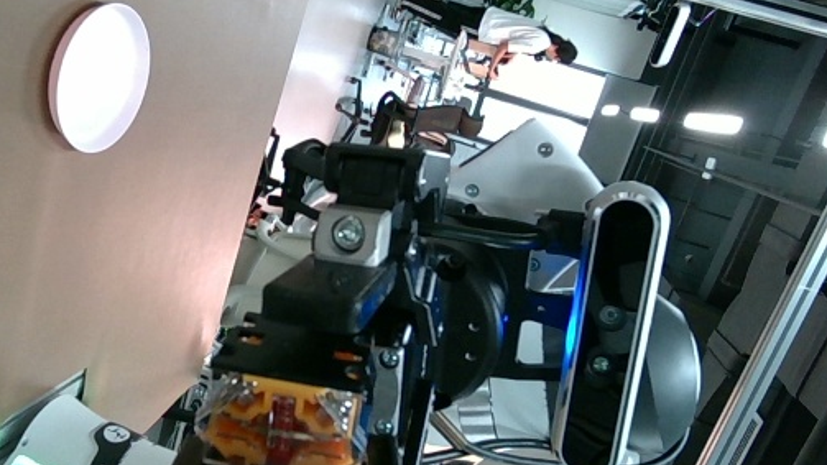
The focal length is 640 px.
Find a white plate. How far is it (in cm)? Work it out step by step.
Location: (101, 64)
Edge pixels: (80, 150), (116, 4)
Apparent size = sqrt((116 - 80)**2 + (150 - 4)**2) = 150 px
Actual size ~ 18.5 cm
Depth = focal length * actual size / apparent size = 640 * 18.5 / 150 = 78.9 cm
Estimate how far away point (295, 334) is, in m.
0.150
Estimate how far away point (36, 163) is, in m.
0.740
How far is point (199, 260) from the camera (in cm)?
136.3
